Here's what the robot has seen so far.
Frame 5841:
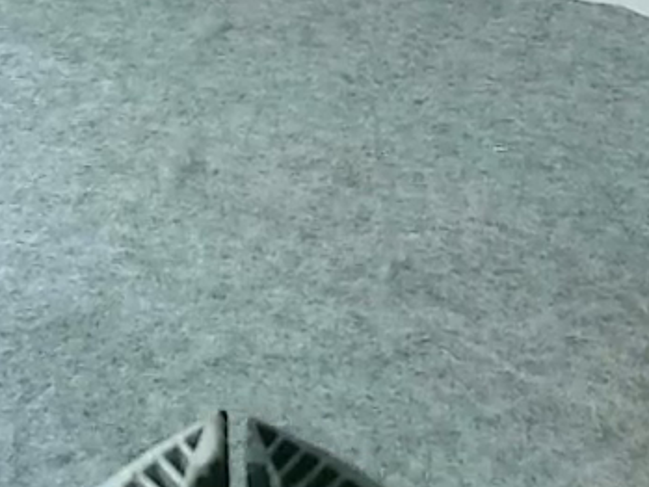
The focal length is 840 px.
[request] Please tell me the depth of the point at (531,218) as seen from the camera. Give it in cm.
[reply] around 37.0cm
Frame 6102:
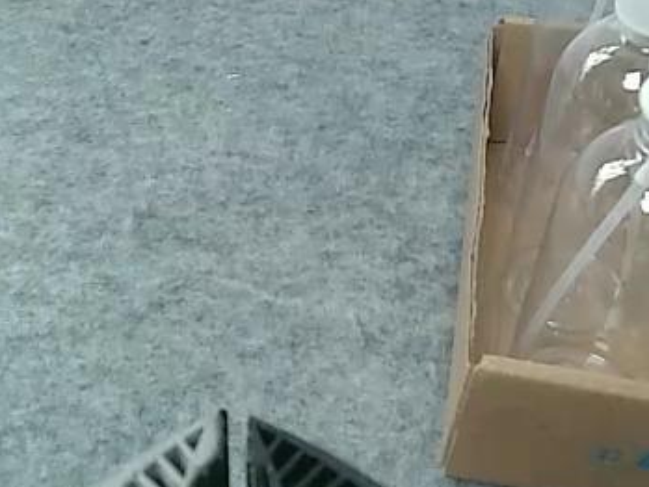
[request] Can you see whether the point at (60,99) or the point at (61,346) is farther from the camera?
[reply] the point at (60,99)
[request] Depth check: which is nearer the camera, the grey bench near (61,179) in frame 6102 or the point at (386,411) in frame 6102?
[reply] the point at (386,411) in frame 6102
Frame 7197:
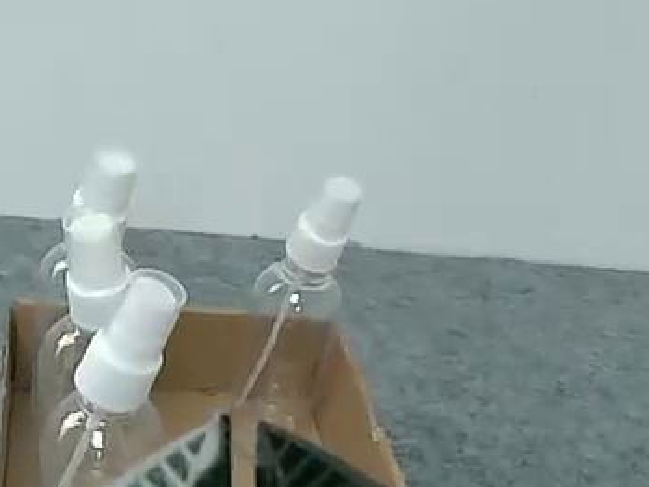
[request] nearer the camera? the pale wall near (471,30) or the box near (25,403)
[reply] the box
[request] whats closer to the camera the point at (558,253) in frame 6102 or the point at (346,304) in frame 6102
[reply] the point at (558,253) in frame 6102
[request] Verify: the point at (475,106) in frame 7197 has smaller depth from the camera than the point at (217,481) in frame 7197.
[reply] no
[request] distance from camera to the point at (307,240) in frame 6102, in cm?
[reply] around 32.5cm
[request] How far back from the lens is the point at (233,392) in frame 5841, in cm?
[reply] around 29.2cm
